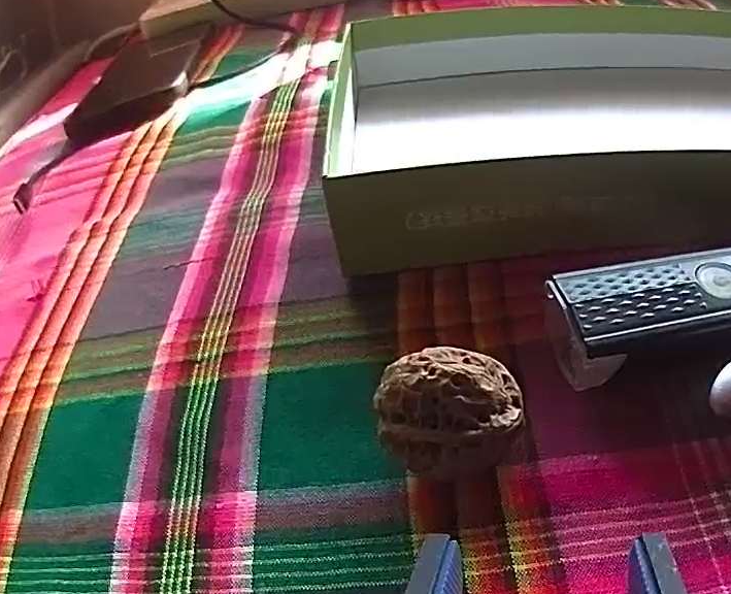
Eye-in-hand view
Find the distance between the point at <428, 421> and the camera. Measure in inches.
Its depth is about 5.1 in.
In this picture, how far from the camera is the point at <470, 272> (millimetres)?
About 188 mm from the camera.
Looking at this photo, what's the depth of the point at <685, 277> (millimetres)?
The point at <685, 277> sits about 141 mm away.
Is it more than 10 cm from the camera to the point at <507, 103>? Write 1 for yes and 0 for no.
1
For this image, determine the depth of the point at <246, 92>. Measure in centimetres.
About 33.2 cm from the camera.
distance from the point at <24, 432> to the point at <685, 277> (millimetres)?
Close to 197 mm.
